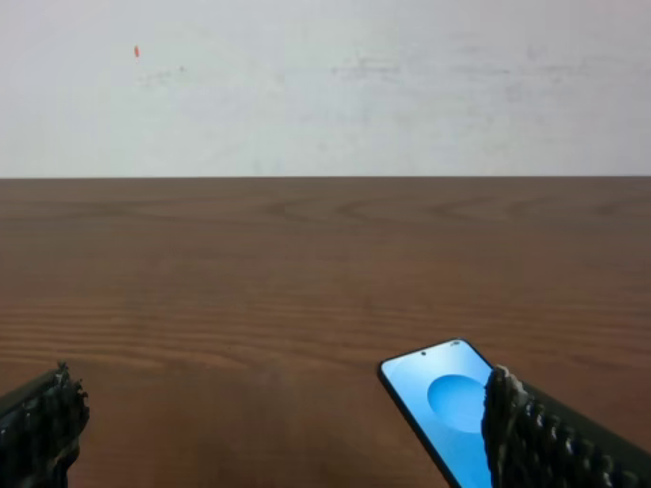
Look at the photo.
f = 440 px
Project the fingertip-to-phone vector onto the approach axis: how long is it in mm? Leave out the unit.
156
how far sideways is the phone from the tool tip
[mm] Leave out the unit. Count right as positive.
99
